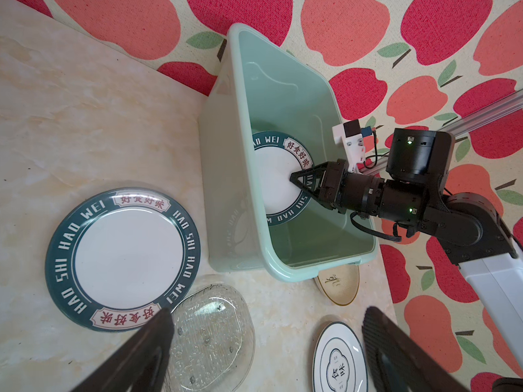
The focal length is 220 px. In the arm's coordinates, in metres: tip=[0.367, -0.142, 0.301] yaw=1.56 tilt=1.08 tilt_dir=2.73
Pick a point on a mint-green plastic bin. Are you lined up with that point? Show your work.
Mint-green plastic bin: at (268, 93)
Going straight down, the gripper lands at: (141, 317)
Error right in the picture ≈ 0.129 m
Error up in the picture ≈ 0.388 m
Picture right, in the arm's axes = (cos(yaw), sin(yaw)) = (cos(1.56), sin(1.56)) = (0.011, 1.000)
Picture up, in the arm's axes = (-sin(yaw), cos(yaw)) = (-1.000, 0.011)
Move = error right × picture right + error up × picture up = 0.129 × (0.011, 1.000) + 0.388 × (-1.000, 0.011) = (-0.387, 0.133) m
Target = tip + move = (0.367, -0.142) + (-0.387, 0.133) = (-0.020, -0.009) m
Distance to move = √((-0.387)² + 0.133²) = 0.409 m
Lined up (within 0.02 m)? 0.409 ≥ 0.02, so no
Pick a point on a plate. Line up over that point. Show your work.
Plate: at (122, 259)
Going straight down, the gripper lands at: (141, 317)
Error right in the picture ≈ -0.040 m
Error up in the picture ≈ 0.068 m
Picture right, in the arm's axes = (cos(yaw), sin(yaw)) = (cos(1.56), sin(1.56)) = (0.011, 1.000)
Picture up, in the arm's axes = (-sin(yaw), cos(yaw)) = (-1.000, 0.011)
Move = error right × picture right + error up × picture up = -0.040 × (0.011, 1.000) + 0.068 × (-1.000, 0.011) = (-0.068, -0.039) m
Target = tip + move = (0.367, -0.142) + (-0.068, -0.039) = (0.299, -0.181) m
Distance to move = √((-0.068)² + (-0.039)²) = 0.078 m
Lined up before the move (within 0.02 m)? 0.078 ≥ 0.02, so no
